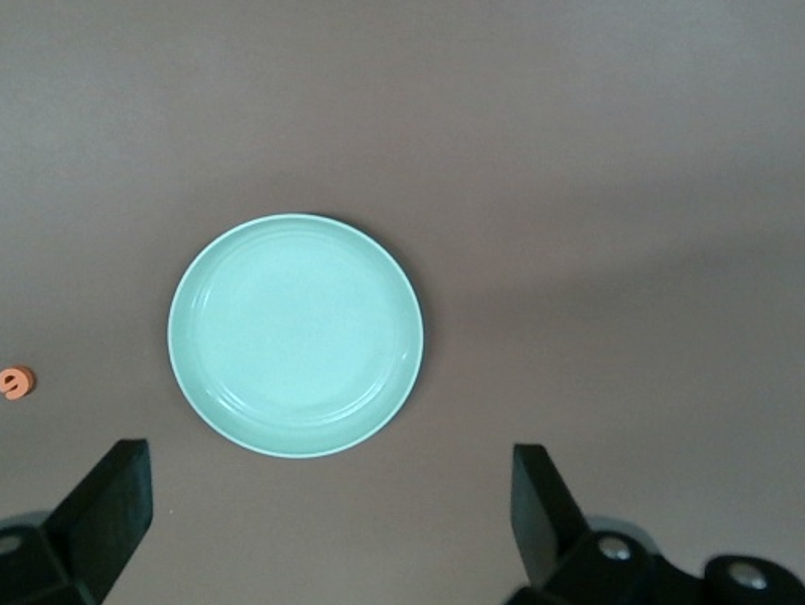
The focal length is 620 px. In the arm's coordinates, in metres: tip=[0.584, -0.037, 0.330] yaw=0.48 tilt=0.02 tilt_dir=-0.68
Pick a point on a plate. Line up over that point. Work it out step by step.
Plate: pixel (298, 325)
Spot straight below the gripper: (356, 254)
Offset right in the picture ≈ -0.047 m
Offset up in the picture ≈ -0.059 m
Picture right, in the arm's axes = (cos(yaw), sin(yaw)) = (cos(0.48), sin(0.48)) = (0.887, 0.462)
Picture up, in the arm's axes = (-sin(yaw), cos(yaw)) = (-0.462, 0.887)
Move = offset right · picture right + offset up · picture up = -0.047 · (0.887, 0.462) + (-0.059) · (-0.462, 0.887) = (-0.014, -0.074) m
Target = tip + move = (0.584, -0.037) + (-0.014, -0.074) = (0.570, -0.111) m
Length of the move = √((-0.014)² + (-0.074)²) = 0.075 m
Lined up already (within 0.02 m)? 0.075 ≥ 0.02, so no
